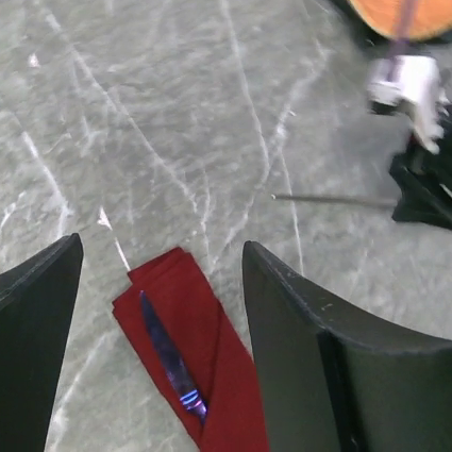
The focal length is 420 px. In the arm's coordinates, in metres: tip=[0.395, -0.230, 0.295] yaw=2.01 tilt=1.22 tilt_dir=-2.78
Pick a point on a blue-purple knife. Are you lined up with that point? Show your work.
Blue-purple knife: pixel (181, 380)
Going straight down, the gripper lands at: (116, 306)
Error right in the picture ≈ 0.064 m
Error up in the picture ≈ -0.064 m
Picture right, in the arm's axes = (cos(yaw), sin(yaw)) = (cos(2.01), sin(2.01)) = (-0.425, 0.905)
Picture up, in the arm's axes = (-sin(yaw), cos(yaw)) = (-0.905, -0.425)
Move = error right * picture right + error up * picture up = 0.064 * (-0.425, 0.905) + (-0.064) * (-0.905, -0.425) = (0.031, 0.085) m
New position = tip + move = (0.395, -0.230) + (0.031, 0.085) = (0.426, -0.145) m
Distance to move = sqrt(0.031^2 + 0.085^2) = 0.090 m
Lined up (within 0.02 m)? 0.090 >= 0.02, so no
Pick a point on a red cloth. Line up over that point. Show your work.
Red cloth: pixel (218, 362)
Going straight down, the gripper lands at: (116, 306)
Error right in the picture ≈ 0.098 m
Error up in the picture ≈ -0.048 m
Picture right, in the arm's axes = (cos(yaw), sin(yaw)) = (cos(2.01), sin(2.01)) = (-0.425, 0.905)
Picture up, in the arm's axes = (-sin(yaw), cos(yaw)) = (-0.905, -0.425)
Move = error right * picture right + error up * picture up = 0.098 * (-0.425, 0.905) + (-0.048) * (-0.905, -0.425) = (0.002, 0.109) m
New position = tip + move = (0.395, -0.230) + (0.002, 0.109) = (0.397, -0.121) m
Distance to move = sqrt(0.002^2 + 0.109^2) = 0.109 m
Lined up to begin with (within 0.02 m)? 0.109 >= 0.02, so no
